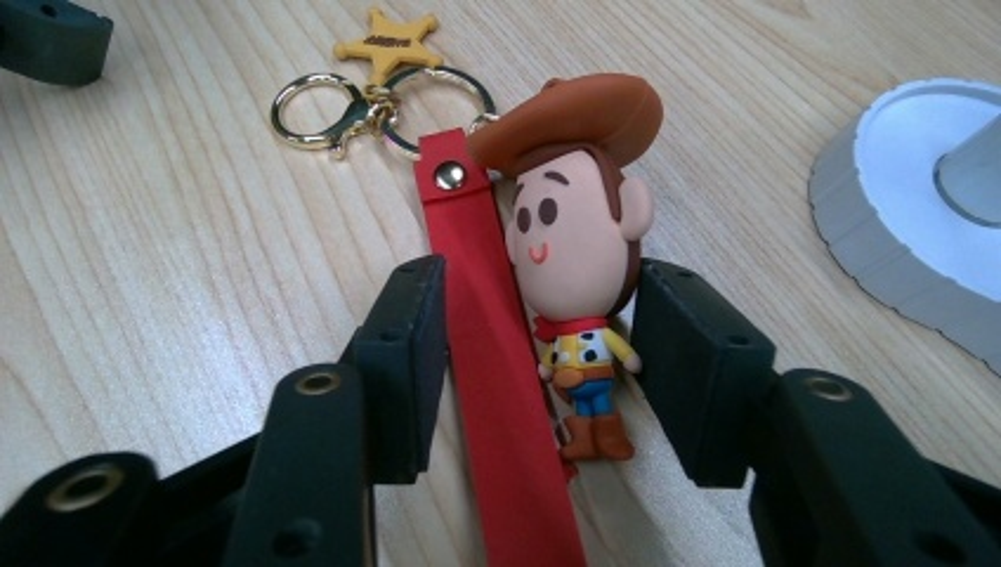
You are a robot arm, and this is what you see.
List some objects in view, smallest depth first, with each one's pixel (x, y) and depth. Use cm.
- cowboy figurine keychain: [534, 218]; 9.7 cm
- light gray plastic base: [881, 213]; 10.5 cm
- dark green plastic part: [46, 41]; 11.7 cm

